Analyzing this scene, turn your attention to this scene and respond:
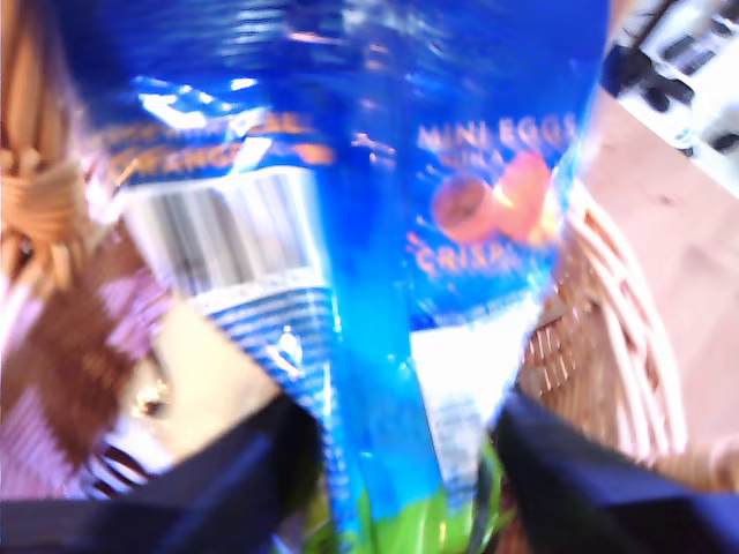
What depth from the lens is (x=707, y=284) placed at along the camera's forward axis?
353 mm

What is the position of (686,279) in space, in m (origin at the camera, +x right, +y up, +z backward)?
(0.205, 0.002, -0.349)

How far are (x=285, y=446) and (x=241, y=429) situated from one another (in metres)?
0.01

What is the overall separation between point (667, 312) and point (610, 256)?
195 mm

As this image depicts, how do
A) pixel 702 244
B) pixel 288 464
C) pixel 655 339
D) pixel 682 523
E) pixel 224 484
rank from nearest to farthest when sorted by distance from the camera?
pixel 682 523 → pixel 224 484 → pixel 288 464 → pixel 655 339 → pixel 702 244

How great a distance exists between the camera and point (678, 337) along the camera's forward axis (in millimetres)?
319

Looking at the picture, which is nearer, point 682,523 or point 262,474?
point 682,523

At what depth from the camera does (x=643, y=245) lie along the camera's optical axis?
13.99 inches

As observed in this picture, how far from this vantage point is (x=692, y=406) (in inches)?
11.59

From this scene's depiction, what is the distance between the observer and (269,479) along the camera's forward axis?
10.1cm

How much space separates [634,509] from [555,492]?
0.82 inches

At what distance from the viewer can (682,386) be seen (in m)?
0.30

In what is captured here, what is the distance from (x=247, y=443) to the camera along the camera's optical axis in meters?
0.10

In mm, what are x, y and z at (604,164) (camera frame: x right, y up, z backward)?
(169, 89, -391)

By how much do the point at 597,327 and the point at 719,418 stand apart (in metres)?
0.20

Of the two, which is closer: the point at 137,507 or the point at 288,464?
the point at 137,507

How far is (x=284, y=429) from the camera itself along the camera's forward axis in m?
0.11

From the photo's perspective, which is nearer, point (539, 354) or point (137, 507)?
point (137, 507)

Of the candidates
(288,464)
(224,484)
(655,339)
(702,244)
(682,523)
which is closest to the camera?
(682,523)

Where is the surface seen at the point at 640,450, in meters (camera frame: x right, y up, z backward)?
(0.066, -0.042, -0.132)

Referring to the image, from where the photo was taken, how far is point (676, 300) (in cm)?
33.6

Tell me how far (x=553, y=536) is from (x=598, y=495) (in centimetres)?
1.9

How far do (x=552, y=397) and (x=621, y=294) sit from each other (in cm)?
3.8
